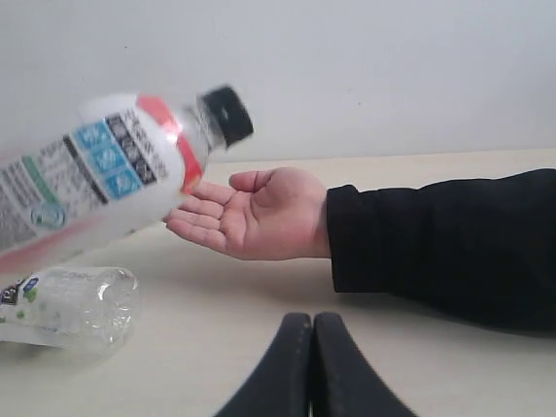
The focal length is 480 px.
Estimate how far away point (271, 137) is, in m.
0.685
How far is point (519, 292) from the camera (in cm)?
34.6
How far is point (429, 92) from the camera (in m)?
0.657
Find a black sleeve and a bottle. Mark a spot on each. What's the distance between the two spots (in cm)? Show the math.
Black sleeve: pixel (519, 252), depth ~ 33.6 cm
Bottle: pixel (79, 308), depth ~ 34.3 cm
Gap across the image ~ 31.2 cm
Depth gap = 34.3 - 33.6 = 0.7 cm
Straight-line distance = sqrt(gap across the image**2 + depth gap**2) = sqrt(31.2**2 + 0.7**2) = 31.2 cm
